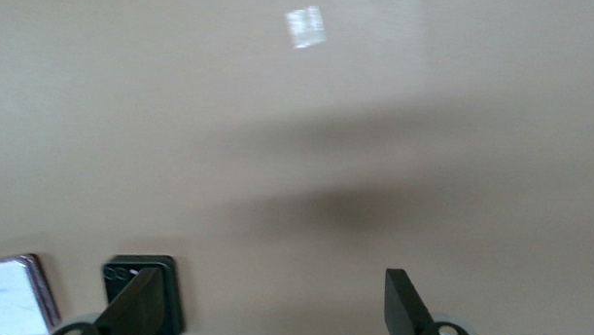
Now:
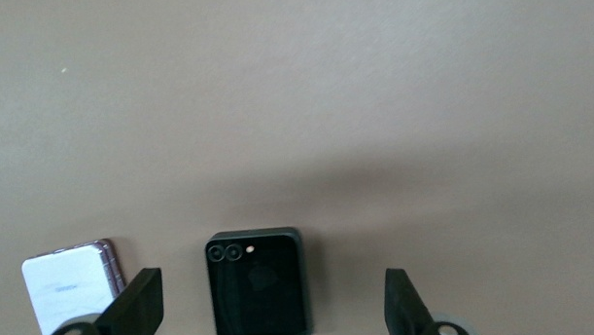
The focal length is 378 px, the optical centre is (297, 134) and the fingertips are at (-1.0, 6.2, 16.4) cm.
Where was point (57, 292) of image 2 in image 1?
out of view
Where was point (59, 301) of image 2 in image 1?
out of view
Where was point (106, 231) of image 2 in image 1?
[32, 248]
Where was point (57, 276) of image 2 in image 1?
out of view
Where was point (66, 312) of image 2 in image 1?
[2, 308]
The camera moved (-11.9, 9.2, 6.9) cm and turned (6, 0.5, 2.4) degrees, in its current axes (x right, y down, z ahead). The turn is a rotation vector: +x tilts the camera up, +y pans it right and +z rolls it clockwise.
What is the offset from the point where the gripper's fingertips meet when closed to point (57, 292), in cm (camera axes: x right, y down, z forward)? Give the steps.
In image 1: out of view, so can't triangulate
Estimated depth ≈ 29.4 cm
Right of the camera ≈ -18.9 cm
Down from the camera ≈ 12.4 cm
From the fingertips = (right, down, depth) − fingertips = (-18.9, 12.4, 29.4) − (-1.0, 6.2, 16.4) = (-17.9, 6.2, 13.0) cm
Is that point where the fingertips would close? no
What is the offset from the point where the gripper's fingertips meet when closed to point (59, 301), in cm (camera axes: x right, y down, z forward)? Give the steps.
In image 1: out of view, so can't triangulate
Estimated depth ≈ 29.5 cm
Right of the camera ≈ -18.8 cm
Down from the camera ≈ 13.1 cm
From the fingertips = (right, down, depth) − fingertips = (-18.8, 13.1, 29.5) − (-1.0, 6.2, 16.4) = (-17.8, 6.9, 13.1) cm
Is that point where the fingertips would close? no
